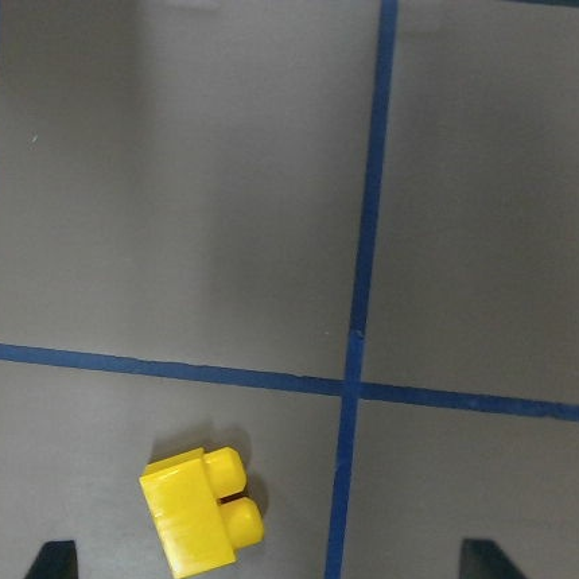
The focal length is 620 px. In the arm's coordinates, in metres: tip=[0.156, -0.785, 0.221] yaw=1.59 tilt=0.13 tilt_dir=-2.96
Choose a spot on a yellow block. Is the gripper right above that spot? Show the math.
Yellow block: at (201, 528)
Going straight down, the gripper lands at: (256, 425)
Error right in the image ≈ -0.032 m
Error up in the image ≈ -0.053 m
Image right, in the arm's axes = (cos(yaw), sin(yaw)) = (cos(1.59), sin(1.59)) = (-0.019, 1.000)
Image up, in the arm's axes = (-sin(yaw), cos(yaw)) = (-1.000, -0.019)
Move = error right * image right + error up * image up = -0.032 * (-0.019, 1.000) + (-0.053) * (-1.000, -0.019) = (0.054, -0.031) m
New position = tip + move = (0.156, -0.785) + (0.054, -0.031) = (0.210, -0.816) m
Distance to move = sqrt(0.054^2 + (-0.031)^2) = 0.062 m
Lined up (within 0.02 m)? 0.062 >= 0.02, so no
